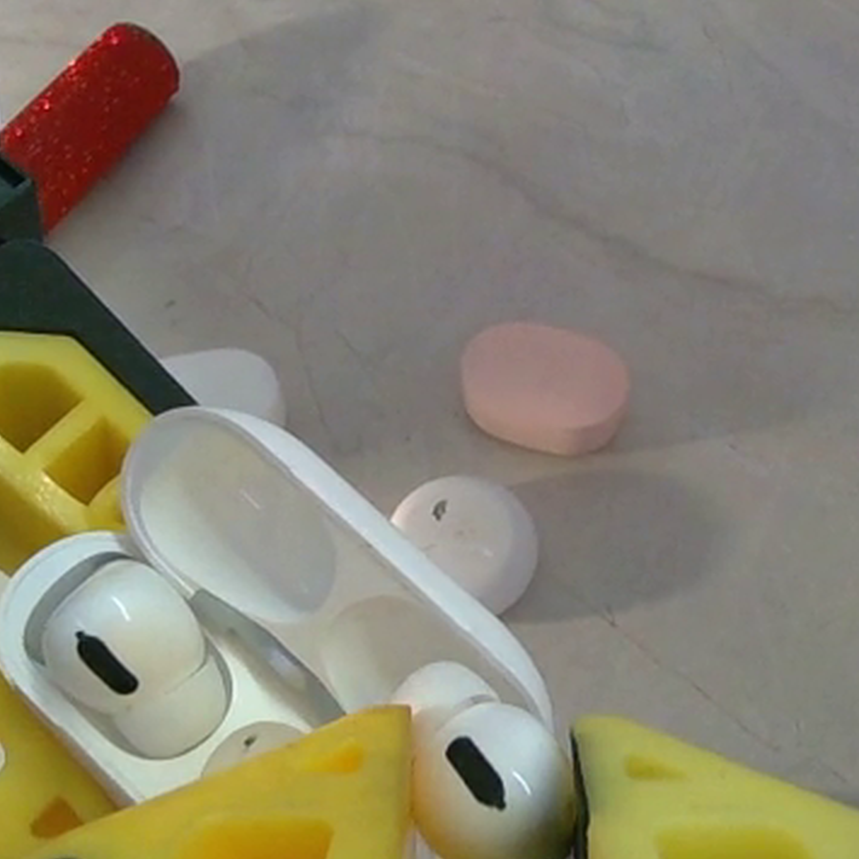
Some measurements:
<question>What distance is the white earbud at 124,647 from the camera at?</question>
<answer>The depth is 10.0 centimetres.</answer>
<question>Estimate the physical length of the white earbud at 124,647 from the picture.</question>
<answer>Maybe 2.2 centimetres.</answer>
